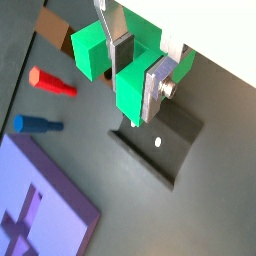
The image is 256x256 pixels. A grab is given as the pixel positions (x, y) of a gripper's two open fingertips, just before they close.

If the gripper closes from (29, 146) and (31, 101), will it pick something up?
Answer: Yes

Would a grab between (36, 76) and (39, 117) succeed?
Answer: No

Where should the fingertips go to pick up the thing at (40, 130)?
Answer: [[33, 140], [35, 108]]

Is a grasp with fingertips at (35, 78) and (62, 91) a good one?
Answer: Yes

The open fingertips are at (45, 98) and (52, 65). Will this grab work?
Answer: Yes

